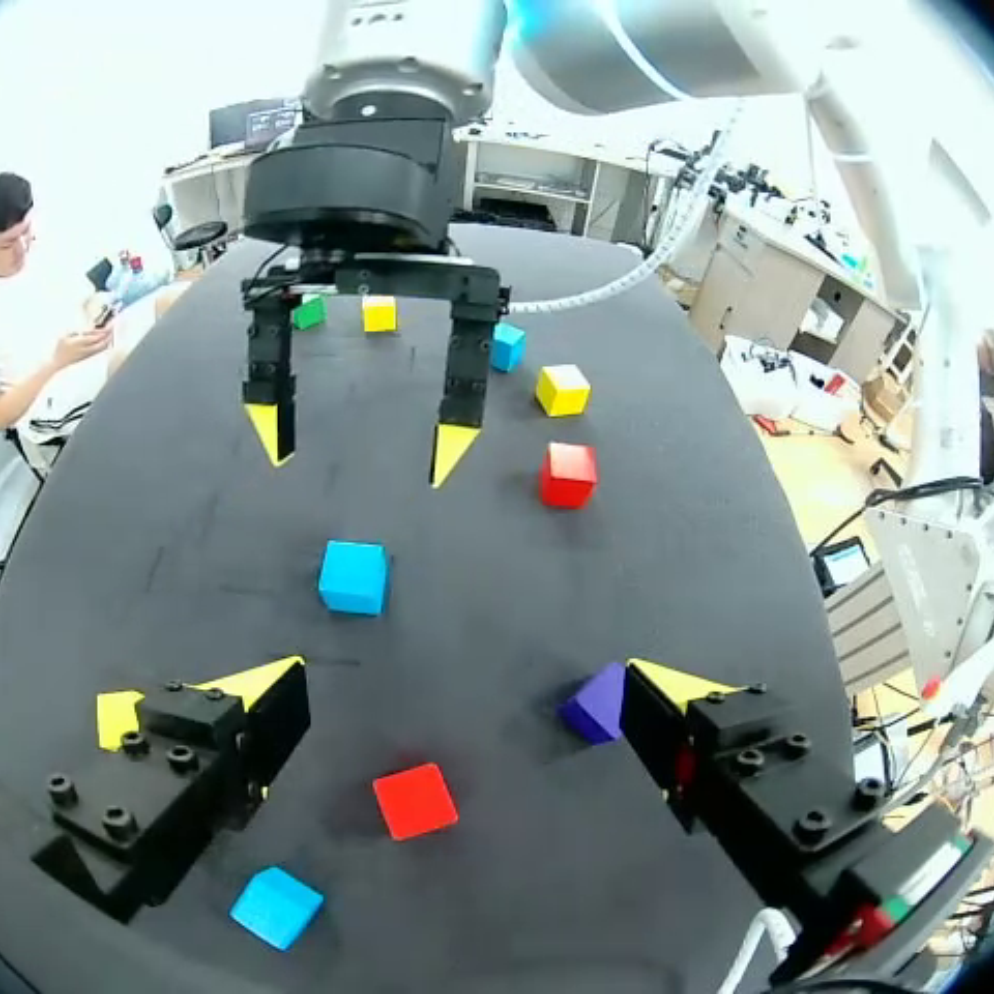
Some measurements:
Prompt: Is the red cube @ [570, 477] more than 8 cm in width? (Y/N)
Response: N.

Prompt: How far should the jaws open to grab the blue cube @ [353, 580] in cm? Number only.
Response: 3.4

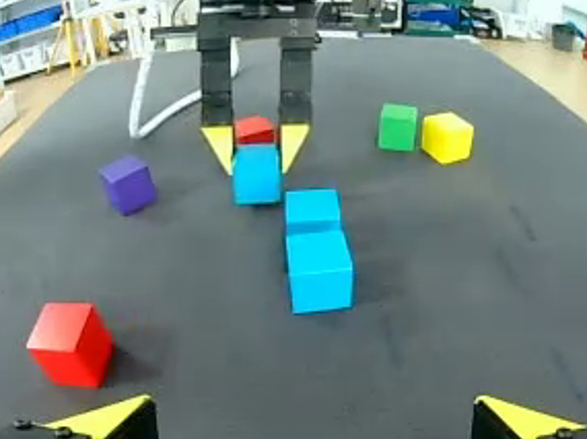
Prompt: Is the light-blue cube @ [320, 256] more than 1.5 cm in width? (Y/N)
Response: Y.

